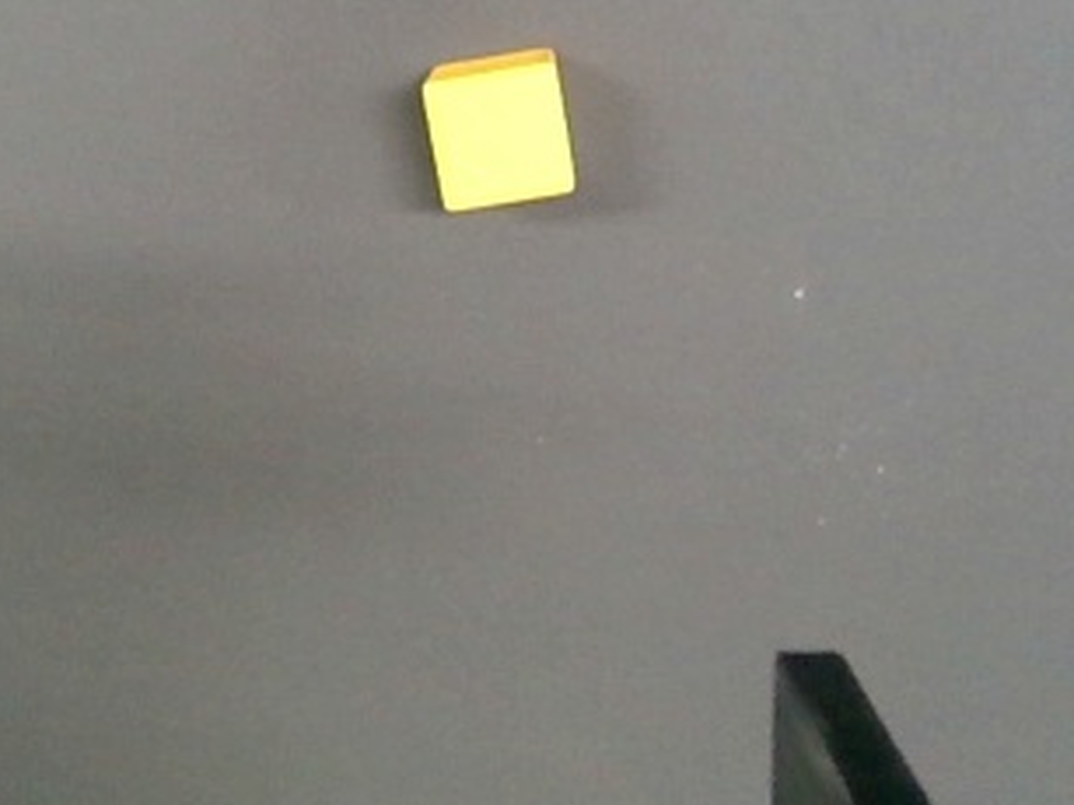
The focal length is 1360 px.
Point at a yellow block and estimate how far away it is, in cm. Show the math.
Position in the image: (495, 110)
Endpoints: (486, 60), (511, 201)
Apparent size = √((511 - 486)² + (201 - 60)²) = 143 px
True size ≈ 5.3 cm
Distance from the camera = focal length · true size / apparent size = 1360 · 5.3 / 143 = 50.4 cm
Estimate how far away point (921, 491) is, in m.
0.58
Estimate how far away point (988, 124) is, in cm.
54.3
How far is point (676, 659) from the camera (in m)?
0.60
